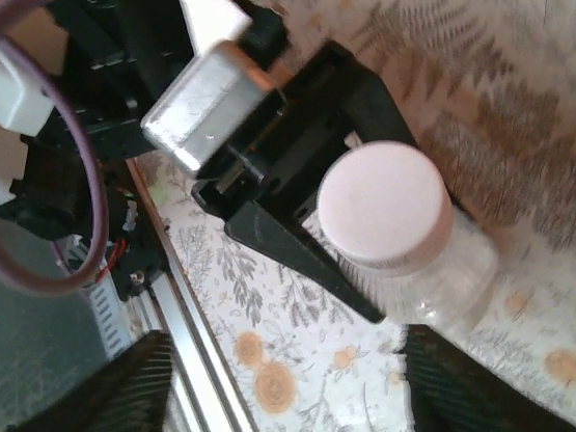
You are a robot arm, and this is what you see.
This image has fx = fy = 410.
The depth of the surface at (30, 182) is 34 centimeters.
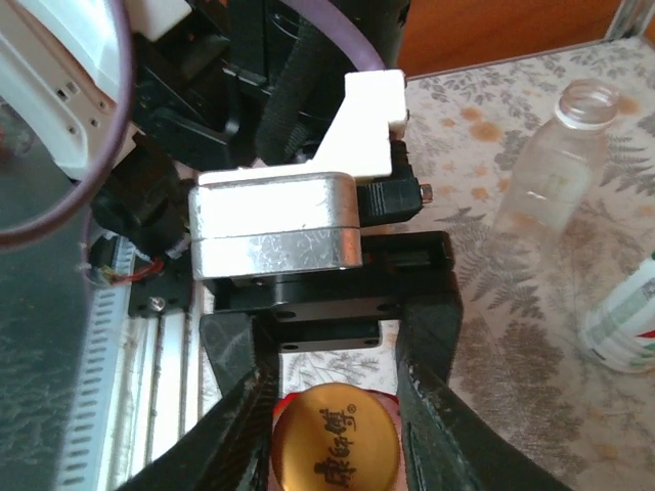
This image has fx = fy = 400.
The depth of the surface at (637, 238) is 43 centimeters.
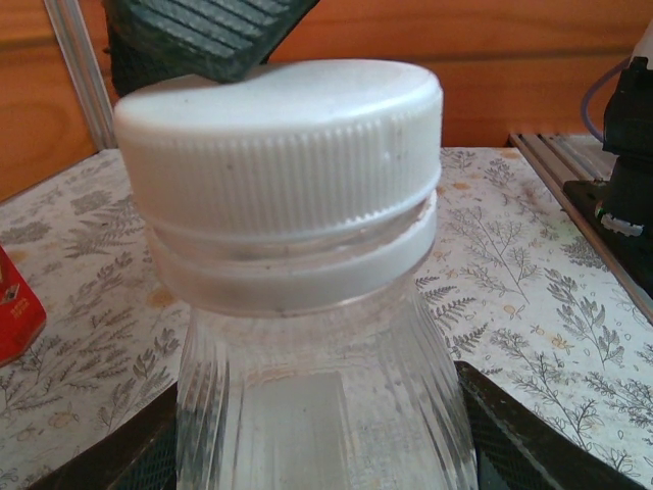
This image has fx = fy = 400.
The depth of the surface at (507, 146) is 67 centimeters.
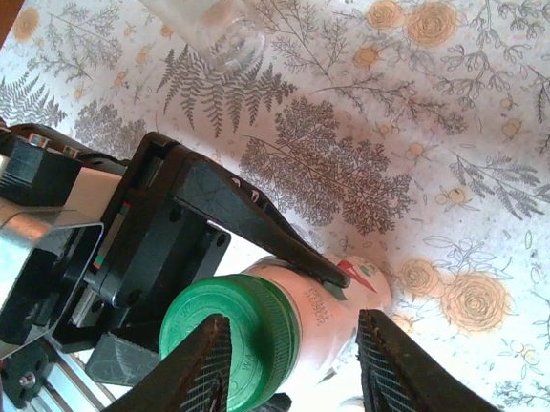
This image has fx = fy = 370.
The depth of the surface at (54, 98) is 46 centimeters.
